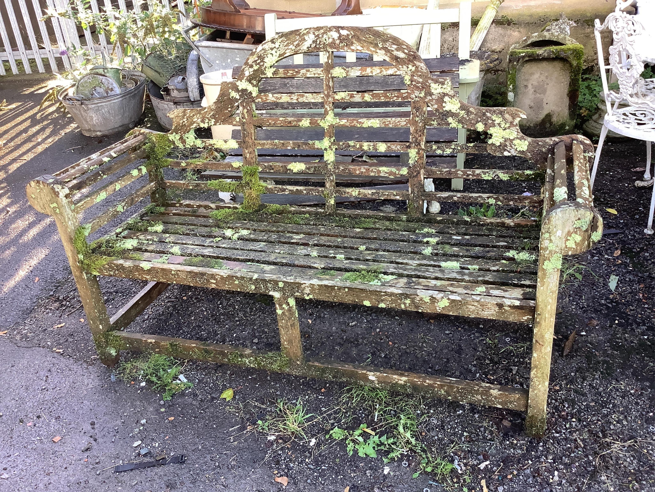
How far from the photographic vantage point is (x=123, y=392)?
8.39 ft

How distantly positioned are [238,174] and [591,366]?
8.87 ft

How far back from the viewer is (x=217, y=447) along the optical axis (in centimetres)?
223

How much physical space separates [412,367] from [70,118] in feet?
20.4

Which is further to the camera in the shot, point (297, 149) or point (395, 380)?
point (297, 149)

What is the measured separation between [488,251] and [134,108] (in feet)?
16.7

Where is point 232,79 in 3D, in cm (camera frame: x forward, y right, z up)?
(382, -73, 128)

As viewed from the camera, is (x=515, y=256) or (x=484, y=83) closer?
(x=515, y=256)

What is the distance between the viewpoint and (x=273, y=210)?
2.88 m

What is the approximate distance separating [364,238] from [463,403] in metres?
0.91

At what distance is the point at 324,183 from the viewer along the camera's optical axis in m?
3.47

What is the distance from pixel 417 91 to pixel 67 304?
2.61 meters

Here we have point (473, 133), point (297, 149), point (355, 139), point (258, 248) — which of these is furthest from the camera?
point (473, 133)

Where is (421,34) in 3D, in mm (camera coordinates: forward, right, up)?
(4660, 884, 1983)

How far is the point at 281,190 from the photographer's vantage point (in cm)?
284

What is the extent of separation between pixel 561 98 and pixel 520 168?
88 cm

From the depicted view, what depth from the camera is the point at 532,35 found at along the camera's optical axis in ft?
16.3

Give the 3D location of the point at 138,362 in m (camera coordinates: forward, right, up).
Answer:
(2.75, -1.05, -0.64)

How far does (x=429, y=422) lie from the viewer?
227cm

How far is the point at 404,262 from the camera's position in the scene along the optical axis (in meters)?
2.26

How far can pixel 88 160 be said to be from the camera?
2.57 m

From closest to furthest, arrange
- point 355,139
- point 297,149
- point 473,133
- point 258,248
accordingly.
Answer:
point 258,248 → point 297,149 → point 355,139 → point 473,133

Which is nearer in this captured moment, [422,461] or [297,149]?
[422,461]
